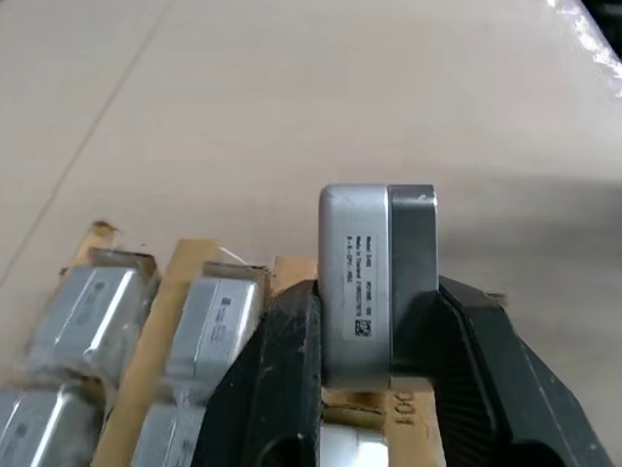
Query: please estimate depth for pixel <281, 368>
Report lengths in cm. Digits only.
Result: 6.6
Query: Is pixel <398, 153> less than 10 centimeters from the camera?
Result: No.
Query: Work out which of pixel <580, 33> and pixel <113, 315> is closer to the camera.
Result: pixel <113, 315>
Query: What's the range from the camera to pixel <534, 90>? Report lengths in cm. Digits only.
Result: 36.0
Query: Where along the depth axis is pixel <484, 171>, counting from the camera? Report lengths in cm. Digits only.
Result: 29.4
